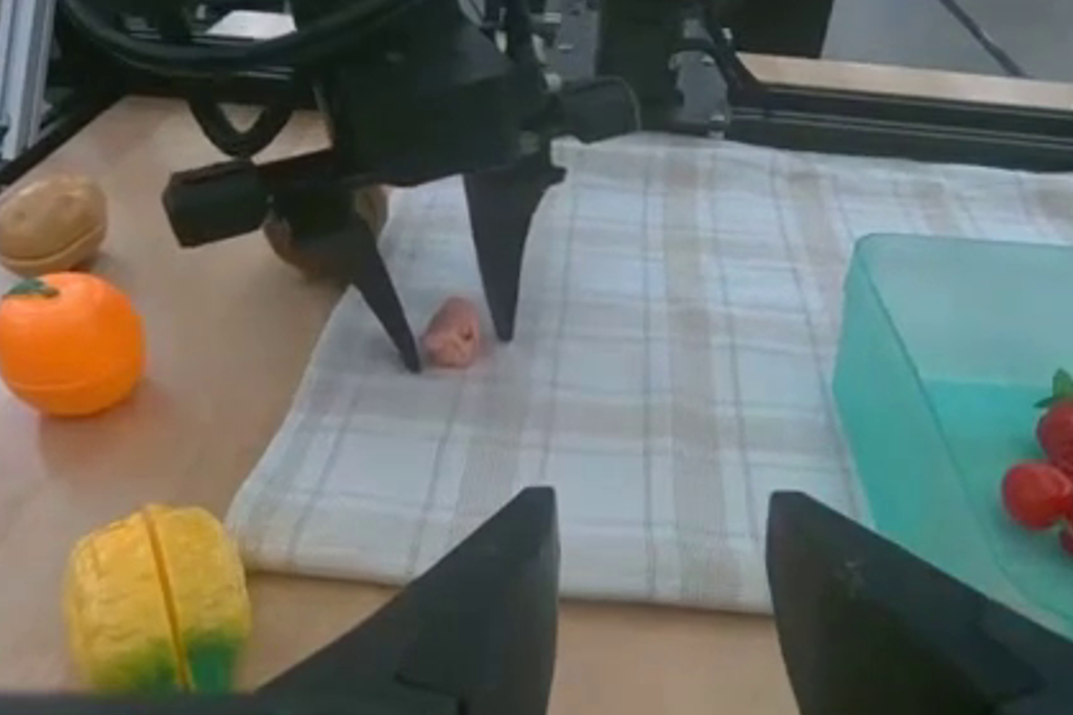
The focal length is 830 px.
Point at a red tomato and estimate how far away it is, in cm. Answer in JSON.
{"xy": [1038, 493], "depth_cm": 30.1}
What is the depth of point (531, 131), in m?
0.309
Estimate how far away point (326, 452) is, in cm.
31.6
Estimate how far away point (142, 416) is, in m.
0.332
